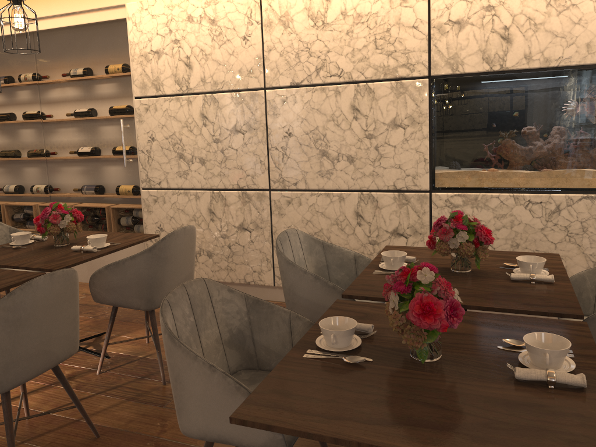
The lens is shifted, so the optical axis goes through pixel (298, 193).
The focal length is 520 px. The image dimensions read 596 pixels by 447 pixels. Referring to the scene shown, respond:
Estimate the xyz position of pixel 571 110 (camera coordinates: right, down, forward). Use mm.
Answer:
(1725, -525, 3253)

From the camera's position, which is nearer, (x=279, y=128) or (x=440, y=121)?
(x=440, y=121)

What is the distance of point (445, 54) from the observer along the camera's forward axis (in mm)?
3466

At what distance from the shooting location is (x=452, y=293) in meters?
1.47

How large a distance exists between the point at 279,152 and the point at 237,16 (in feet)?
3.60

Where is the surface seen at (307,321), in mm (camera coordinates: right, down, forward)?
(38, 501, 2014)

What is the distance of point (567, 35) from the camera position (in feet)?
10.5

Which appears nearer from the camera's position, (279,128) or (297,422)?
(297,422)

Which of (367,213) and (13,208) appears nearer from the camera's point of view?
(367,213)

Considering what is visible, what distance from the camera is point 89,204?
485 cm

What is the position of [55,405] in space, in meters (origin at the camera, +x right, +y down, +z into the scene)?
(-1.29, 1.13, 2.74)

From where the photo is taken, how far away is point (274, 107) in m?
3.98

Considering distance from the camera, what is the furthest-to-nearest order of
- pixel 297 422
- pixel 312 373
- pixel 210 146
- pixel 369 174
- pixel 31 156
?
pixel 31 156 > pixel 210 146 > pixel 369 174 > pixel 312 373 > pixel 297 422

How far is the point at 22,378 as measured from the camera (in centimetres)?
208

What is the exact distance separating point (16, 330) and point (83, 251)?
113cm

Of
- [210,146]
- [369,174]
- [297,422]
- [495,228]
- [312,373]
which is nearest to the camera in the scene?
[297,422]

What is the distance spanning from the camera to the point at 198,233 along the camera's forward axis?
4.39 meters

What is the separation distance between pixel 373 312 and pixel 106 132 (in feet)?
11.6

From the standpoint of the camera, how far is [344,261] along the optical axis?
2914 mm

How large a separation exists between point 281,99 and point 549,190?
6.51ft

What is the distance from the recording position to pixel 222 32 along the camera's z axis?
4.05 metres

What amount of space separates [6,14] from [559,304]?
17.1ft

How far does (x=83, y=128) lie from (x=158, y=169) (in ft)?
2.99
